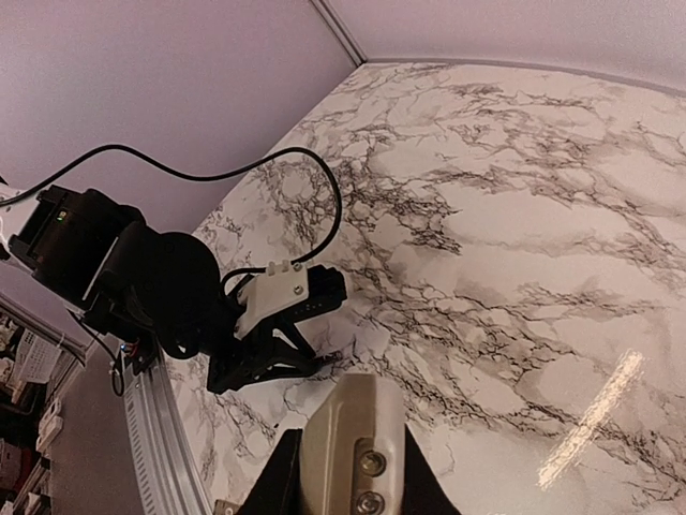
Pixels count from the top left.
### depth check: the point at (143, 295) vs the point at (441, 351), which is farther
the point at (441, 351)

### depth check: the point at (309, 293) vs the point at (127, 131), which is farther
the point at (127, 131)

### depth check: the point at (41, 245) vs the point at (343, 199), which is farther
the point at (343, 199)

